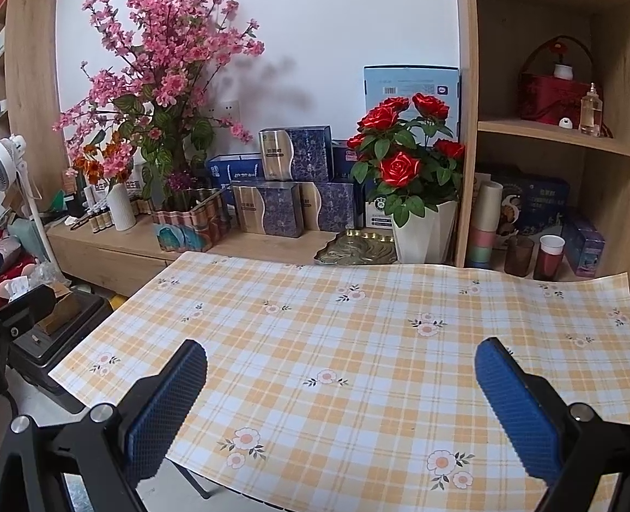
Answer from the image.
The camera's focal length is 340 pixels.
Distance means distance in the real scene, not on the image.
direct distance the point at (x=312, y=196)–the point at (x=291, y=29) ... 579 millimeters
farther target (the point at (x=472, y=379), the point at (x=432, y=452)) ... the point at (x=472, y=379)
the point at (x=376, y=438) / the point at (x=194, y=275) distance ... 611 millimeters
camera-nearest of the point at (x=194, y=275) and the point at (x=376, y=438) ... the point at (x=376, y=438)
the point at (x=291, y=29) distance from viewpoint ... 926 millimeters
